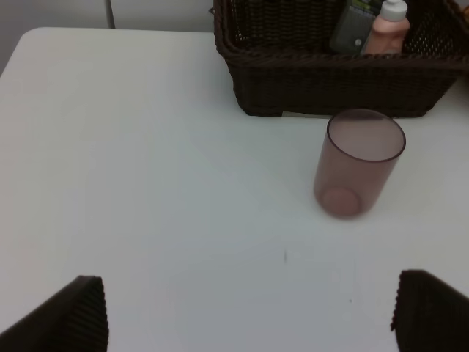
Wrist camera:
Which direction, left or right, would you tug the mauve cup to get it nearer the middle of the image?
left
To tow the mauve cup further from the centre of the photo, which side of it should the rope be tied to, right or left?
right
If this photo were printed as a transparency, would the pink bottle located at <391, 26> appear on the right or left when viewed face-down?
left
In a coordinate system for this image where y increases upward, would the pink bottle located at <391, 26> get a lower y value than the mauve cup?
no
